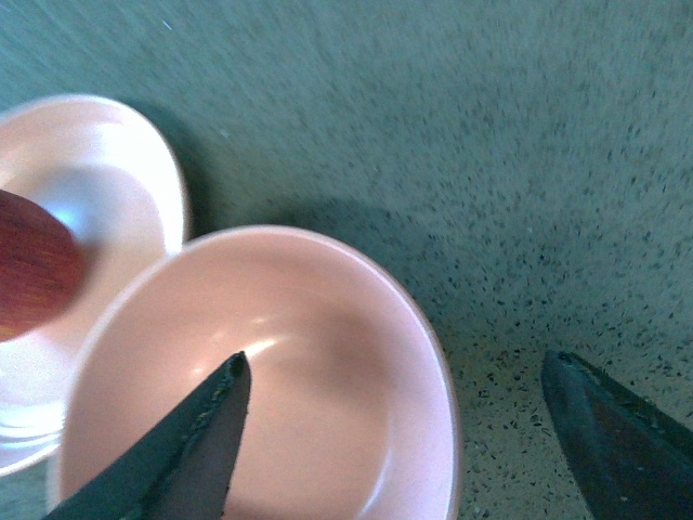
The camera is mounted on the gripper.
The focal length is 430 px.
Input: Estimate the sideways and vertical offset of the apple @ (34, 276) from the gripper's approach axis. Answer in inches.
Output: To center the apple @ (34, 276) on the tool axis, the gripper moves 6.2 inches to the left and 1.5 inches down.
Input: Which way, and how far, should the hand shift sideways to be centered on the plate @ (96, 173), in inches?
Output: Roughly 6.2 inches to the left for the plate @ (96, 173).
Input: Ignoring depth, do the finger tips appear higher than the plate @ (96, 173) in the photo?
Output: No.
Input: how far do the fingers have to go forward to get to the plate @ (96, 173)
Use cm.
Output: I'd say 17.3 centimeters.
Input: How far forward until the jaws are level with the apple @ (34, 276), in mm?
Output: About 98 millimeters, forward only.
